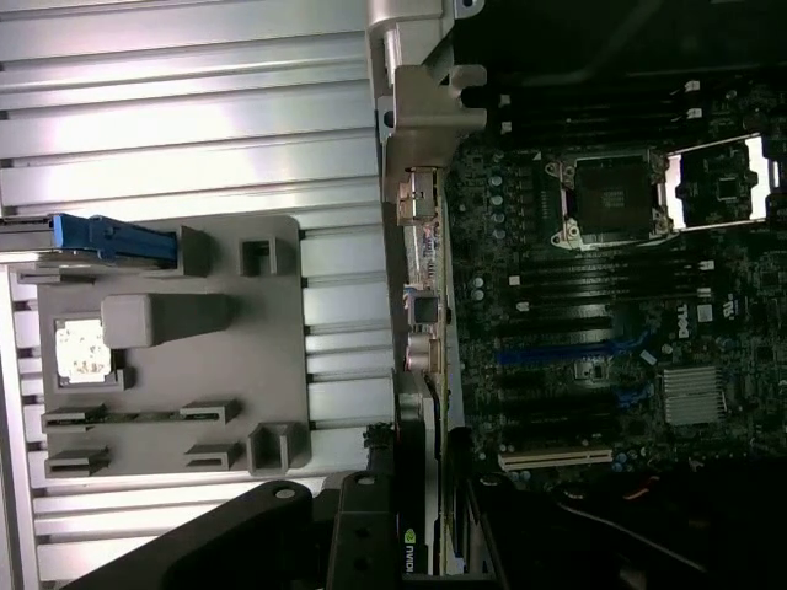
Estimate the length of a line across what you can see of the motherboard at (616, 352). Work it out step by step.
Physical size ~ 25.2 cm
Edge pixels: (616, 149), (616, 472)
Size in the image = 472 - 149 = 323 px
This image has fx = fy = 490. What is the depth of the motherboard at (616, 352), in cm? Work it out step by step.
Distance from the camera = focal length * physical size / size in the image = 490 * 25.2 / 323 = 38.2 cm
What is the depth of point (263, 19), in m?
0.395
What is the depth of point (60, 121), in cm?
40.2
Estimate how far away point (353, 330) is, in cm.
40.1
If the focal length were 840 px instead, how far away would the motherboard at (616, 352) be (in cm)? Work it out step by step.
Distance from the camera = focal length * physical size / size in the image = 840 * 25.2 / 323 = 65.5 cm
